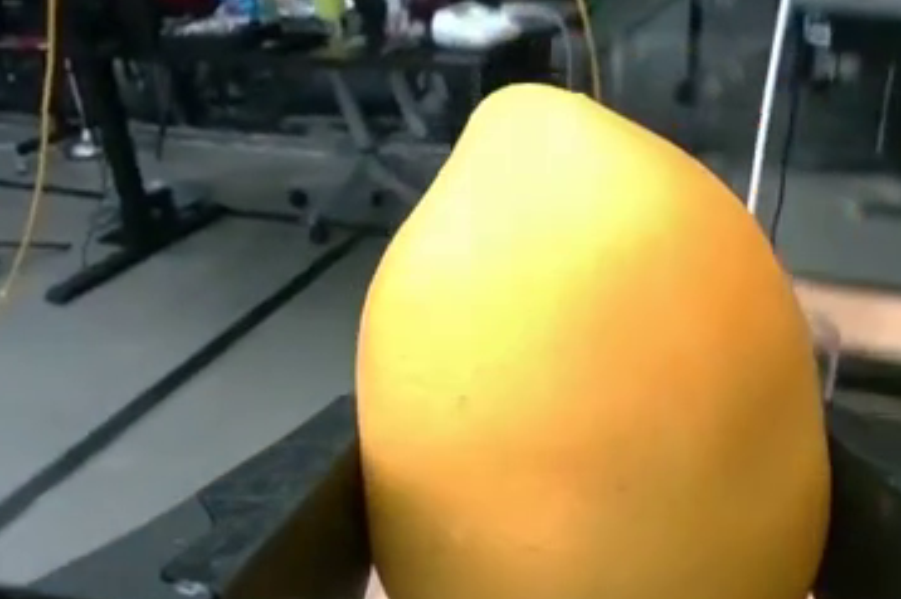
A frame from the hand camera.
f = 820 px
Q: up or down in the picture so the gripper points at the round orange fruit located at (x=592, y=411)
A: Up
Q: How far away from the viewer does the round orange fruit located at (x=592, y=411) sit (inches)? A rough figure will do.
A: 3 inches
